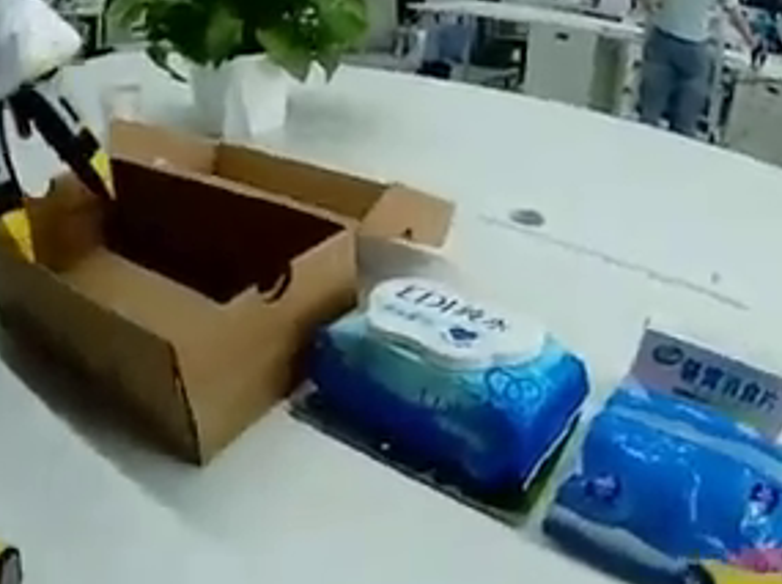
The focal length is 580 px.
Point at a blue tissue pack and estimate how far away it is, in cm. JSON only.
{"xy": [456, 385], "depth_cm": 28.9}
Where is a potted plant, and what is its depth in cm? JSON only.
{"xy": [256, 9], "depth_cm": 70.3}
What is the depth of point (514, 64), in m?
4.29
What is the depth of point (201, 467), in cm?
31.4
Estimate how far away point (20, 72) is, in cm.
30.3
